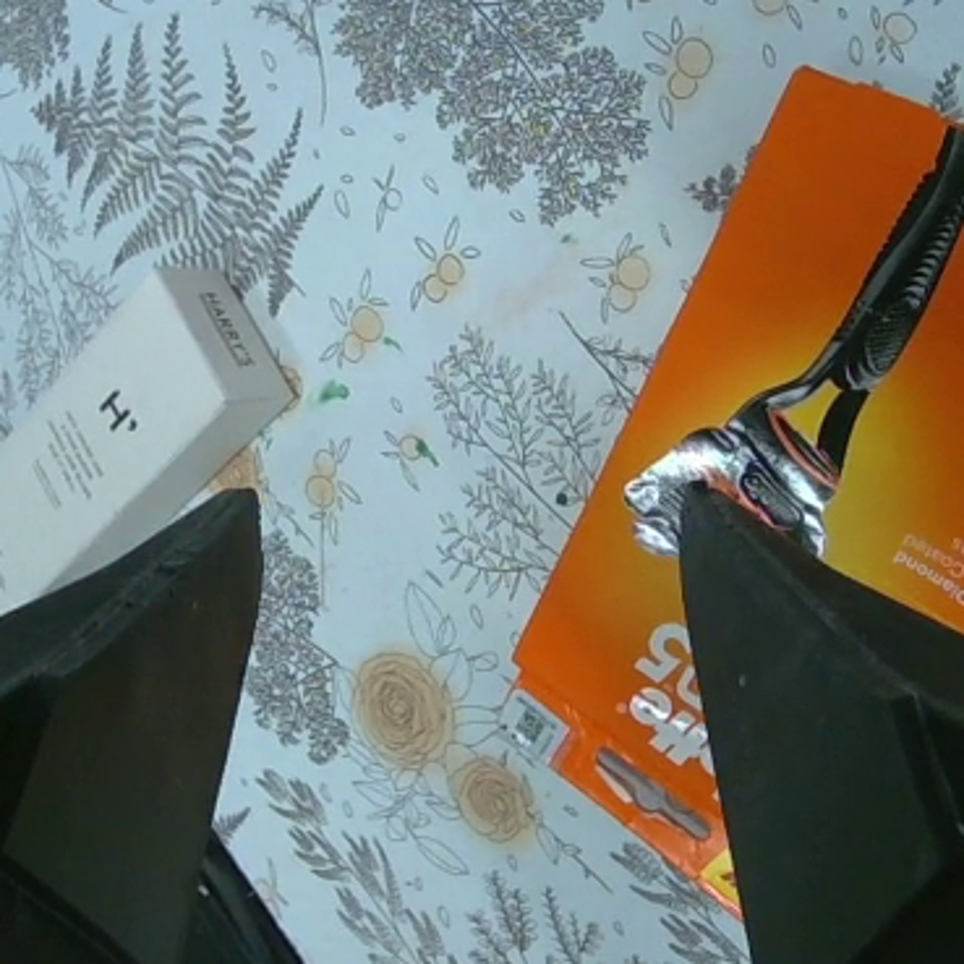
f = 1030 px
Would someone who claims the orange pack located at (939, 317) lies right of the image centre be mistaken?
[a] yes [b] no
b

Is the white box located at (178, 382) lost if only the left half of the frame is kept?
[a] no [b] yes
a

